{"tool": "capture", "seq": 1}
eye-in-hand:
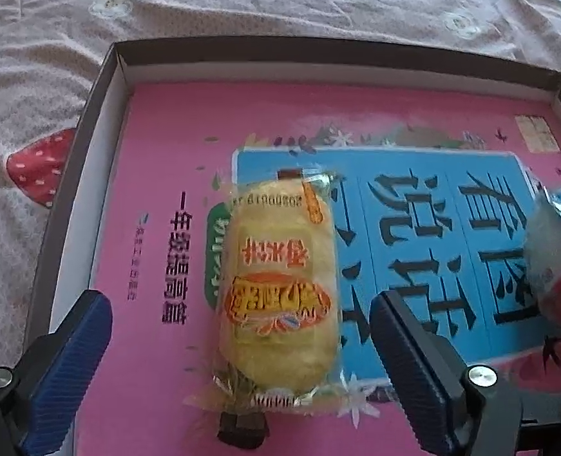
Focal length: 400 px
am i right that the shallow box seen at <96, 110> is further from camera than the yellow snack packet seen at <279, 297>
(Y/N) Y.
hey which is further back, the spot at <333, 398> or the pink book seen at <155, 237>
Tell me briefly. The pink book seen at <155, 237>, I'd say.
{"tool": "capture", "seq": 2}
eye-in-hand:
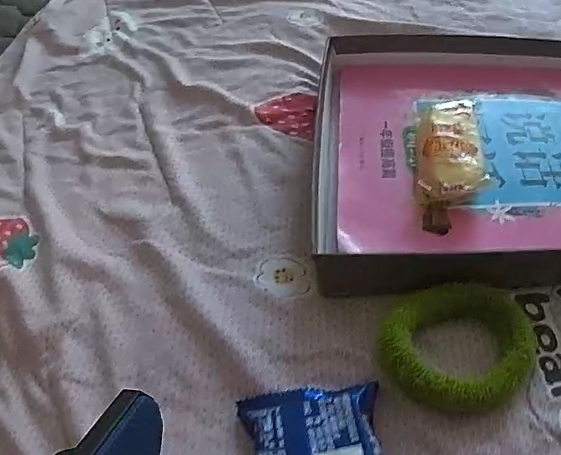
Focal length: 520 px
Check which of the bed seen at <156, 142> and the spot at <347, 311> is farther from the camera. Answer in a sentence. The bed seen at <156, 142> is deeper.
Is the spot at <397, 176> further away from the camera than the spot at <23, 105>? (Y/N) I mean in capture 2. N.
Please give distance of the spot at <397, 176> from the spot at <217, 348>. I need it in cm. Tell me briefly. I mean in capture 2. Close to 16.1cm.
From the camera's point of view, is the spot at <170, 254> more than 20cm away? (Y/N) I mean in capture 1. N.
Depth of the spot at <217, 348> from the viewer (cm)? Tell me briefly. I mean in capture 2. About 27.0cm from the camera.
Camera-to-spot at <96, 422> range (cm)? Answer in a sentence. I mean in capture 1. The spot at <96, 422> sits about 12.5cm away.
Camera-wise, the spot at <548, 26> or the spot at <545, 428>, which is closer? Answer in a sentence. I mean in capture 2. The nearer one is the spot at <545, 428>.
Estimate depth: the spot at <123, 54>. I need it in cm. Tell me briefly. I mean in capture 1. Looks like 19.0cm.
